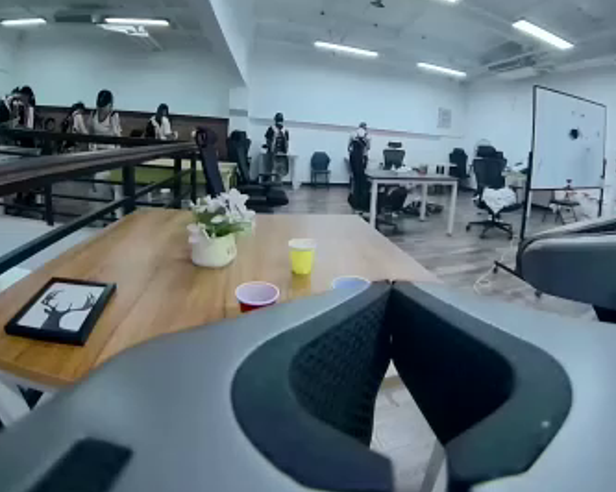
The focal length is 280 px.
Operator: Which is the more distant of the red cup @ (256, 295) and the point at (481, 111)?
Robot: point at (481, 111)
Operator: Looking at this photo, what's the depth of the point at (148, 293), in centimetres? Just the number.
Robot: 63
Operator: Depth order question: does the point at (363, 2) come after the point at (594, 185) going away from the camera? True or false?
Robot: true
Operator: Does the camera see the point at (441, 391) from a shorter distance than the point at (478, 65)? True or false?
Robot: true
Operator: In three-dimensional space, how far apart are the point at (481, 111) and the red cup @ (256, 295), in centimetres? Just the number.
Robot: 668
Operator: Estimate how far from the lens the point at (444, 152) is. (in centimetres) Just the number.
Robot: 576
